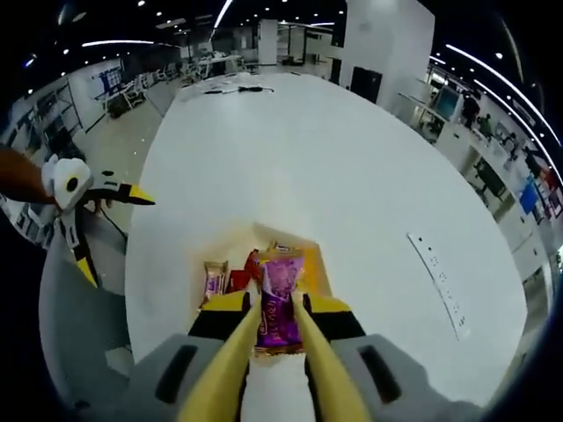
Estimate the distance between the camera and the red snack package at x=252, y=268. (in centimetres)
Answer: Close to 26.0 centimeters.
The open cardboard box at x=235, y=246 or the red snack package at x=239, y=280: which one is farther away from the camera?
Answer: The more distant is the open cardboard box.
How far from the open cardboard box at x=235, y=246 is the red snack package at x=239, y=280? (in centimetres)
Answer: Roughly 6.3 centimeters in a straight line.
